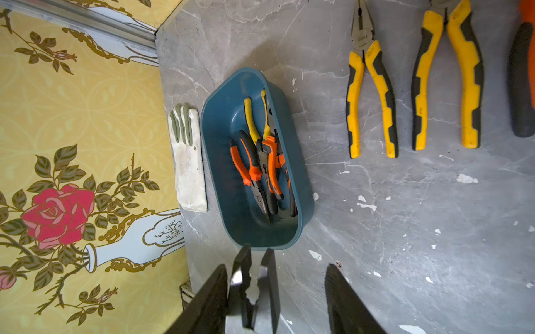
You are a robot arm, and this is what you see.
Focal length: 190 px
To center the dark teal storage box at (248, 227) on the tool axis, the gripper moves 4.6cm to the left and 15.2cm down.
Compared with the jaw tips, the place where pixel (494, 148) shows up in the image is higher.
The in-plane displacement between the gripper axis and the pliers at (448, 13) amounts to 16.0cm to the right and 13.0cm up.
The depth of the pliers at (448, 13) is 17.3cm.
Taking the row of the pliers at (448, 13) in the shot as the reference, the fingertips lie below it.
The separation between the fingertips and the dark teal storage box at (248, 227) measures 25.1cm.
